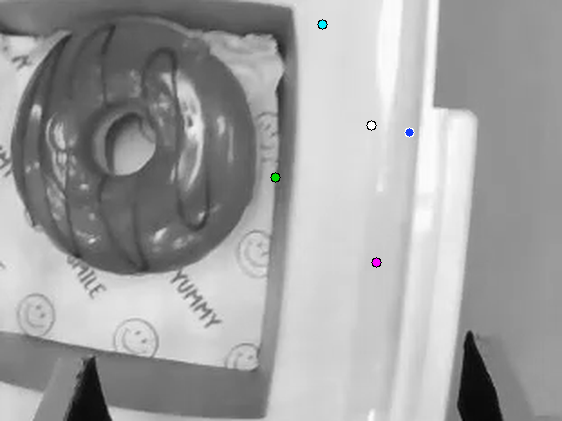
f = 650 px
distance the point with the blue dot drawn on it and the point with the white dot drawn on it 15 millimeters
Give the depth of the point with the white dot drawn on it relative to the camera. 244 millimeters
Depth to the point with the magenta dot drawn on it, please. 244 millimeters
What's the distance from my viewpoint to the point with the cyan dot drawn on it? 245 millimeters
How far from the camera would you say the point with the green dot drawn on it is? 241 millimeters
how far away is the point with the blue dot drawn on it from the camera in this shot 240 millimeters
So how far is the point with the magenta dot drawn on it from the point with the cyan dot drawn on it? 94 millimeters
